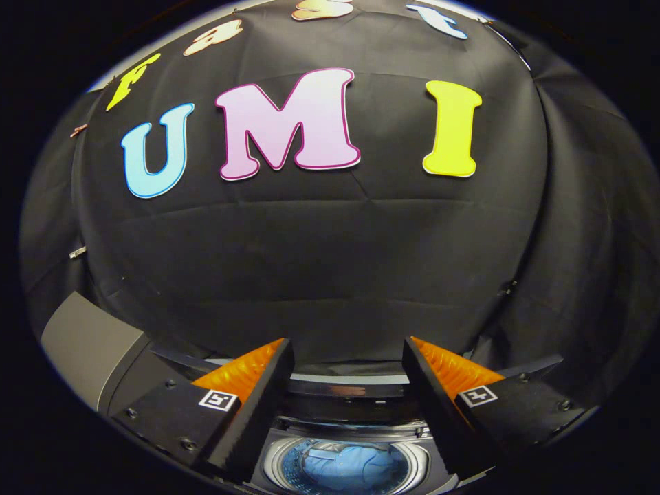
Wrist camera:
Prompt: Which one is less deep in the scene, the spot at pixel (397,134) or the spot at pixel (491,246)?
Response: The spot at pixel (397,134).

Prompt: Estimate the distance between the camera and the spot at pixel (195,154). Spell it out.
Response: Fifty centimetres.

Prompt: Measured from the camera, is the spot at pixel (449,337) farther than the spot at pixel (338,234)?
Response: Yes.

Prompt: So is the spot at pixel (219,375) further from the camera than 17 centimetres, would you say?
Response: No.

